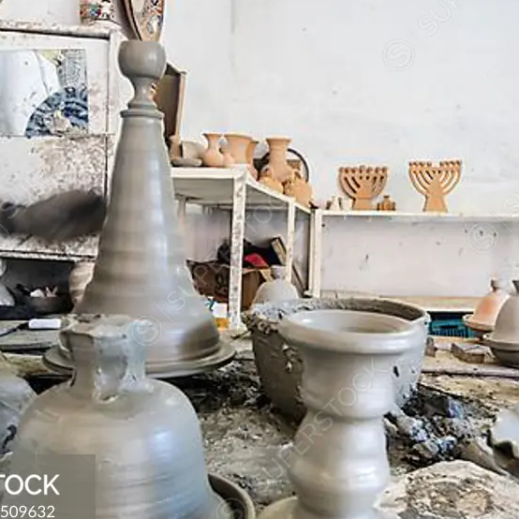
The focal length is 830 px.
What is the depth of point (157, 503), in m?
0.654
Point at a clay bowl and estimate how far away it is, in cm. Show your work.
Location: (289, 360)
Endpoints: (254, 354), (426, 327)
Apparent size = √((426 − 254)² + (354 − 327)²) = 174 px
Actual size ≈ 23.7 cm
Distance = focal length × actual size / apparent size = 830 × 23.7 / 174 = 113.1 cm
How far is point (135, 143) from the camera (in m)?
1.074
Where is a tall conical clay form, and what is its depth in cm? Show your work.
Location: (151, 239)
Endpoints: (126, 43), (169, 374)
Apparent size = √((169 − 126)² + (374 − 43)²) = 334 px
Actual size ≈ 42.8 cm
Distance = focal length × actual size / apparent size = 830 × 42.8 / 334 = 106.4 cm
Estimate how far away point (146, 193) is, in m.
1.064
